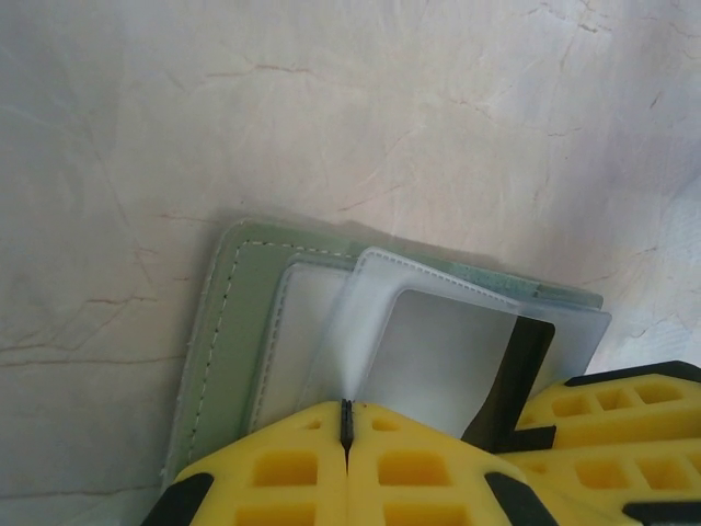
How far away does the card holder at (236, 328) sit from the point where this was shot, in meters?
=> 0.07
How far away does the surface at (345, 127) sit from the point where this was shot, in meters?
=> 0.08
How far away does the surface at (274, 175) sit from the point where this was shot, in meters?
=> 0.07
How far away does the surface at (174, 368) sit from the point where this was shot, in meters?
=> 0.07
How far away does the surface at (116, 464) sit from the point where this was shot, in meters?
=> 0.07
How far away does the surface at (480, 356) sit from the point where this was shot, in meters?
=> 0.12
